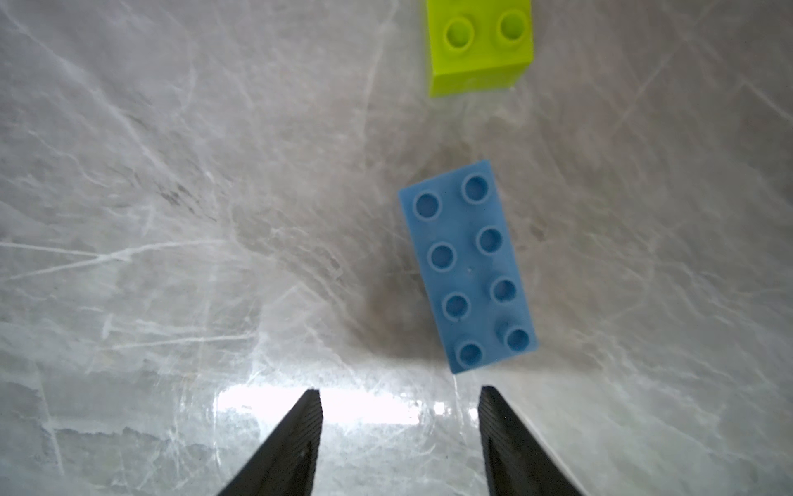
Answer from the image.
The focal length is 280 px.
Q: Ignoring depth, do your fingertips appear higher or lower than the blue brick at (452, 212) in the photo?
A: lower
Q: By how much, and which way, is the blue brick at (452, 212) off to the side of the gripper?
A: 1.8 cm to the right
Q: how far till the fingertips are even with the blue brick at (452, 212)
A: 2.5 cm
